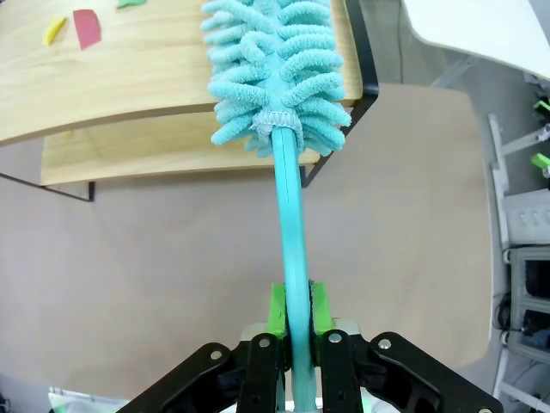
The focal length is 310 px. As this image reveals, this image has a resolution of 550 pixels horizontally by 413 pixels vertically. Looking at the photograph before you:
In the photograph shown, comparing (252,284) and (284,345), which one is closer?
(284,345)

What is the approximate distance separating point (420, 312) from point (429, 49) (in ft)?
5.440

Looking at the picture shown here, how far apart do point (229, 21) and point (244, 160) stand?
24.7 cm

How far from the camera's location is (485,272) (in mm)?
554

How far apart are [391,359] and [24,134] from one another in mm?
283

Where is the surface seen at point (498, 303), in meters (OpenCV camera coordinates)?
(1.340, 0.561, 1.514)

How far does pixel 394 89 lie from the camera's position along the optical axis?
57.2cm

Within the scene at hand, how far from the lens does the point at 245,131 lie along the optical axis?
13.5cm

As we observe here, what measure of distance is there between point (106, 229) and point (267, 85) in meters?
0.504

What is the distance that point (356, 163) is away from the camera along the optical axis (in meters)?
0.553

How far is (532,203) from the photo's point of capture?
4.245 feet

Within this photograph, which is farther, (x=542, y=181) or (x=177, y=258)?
(x=542, y=181)

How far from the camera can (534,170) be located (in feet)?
5.254

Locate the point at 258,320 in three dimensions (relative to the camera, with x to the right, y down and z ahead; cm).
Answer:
(-3.5, 18.9, 51.7)

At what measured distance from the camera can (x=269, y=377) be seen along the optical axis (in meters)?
0.088

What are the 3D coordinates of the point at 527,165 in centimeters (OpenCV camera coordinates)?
(166.9, -30.7, 160.3)

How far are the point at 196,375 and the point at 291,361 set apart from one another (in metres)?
0.044

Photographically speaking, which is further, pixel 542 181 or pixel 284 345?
pixel 542 181

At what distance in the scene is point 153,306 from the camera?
50.7cm

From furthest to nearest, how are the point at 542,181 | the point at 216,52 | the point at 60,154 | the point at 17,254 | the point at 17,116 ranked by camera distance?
the point at 542,181
the point at 17,254
the point at 60,154
the point at 17,116
the point at 216,52

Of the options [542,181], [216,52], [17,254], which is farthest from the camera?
[542,181]

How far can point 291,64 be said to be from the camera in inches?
4.85
